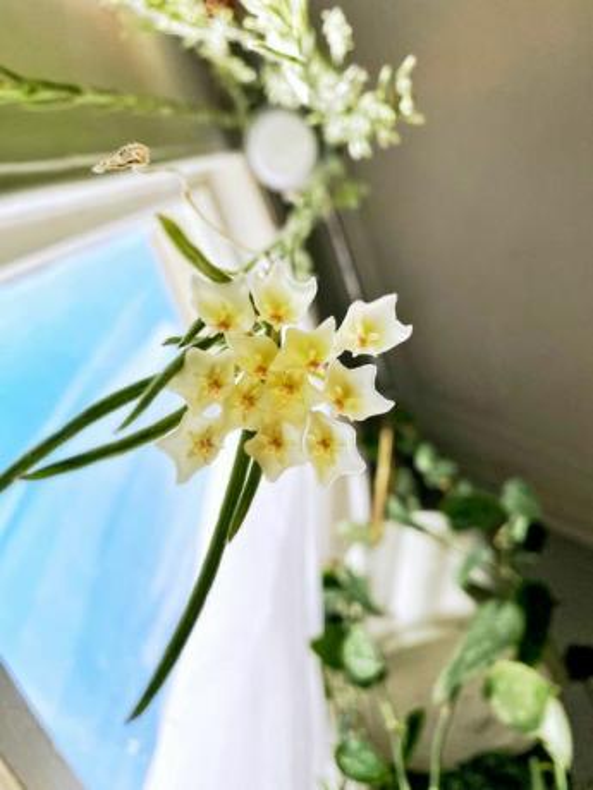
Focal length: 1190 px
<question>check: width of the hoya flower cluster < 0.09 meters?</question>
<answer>Yes.</answer>
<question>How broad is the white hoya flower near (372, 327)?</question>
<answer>0.012 meters or so.</answer>
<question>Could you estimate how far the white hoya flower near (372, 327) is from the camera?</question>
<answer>Approximately 0.236 meters.</answer>
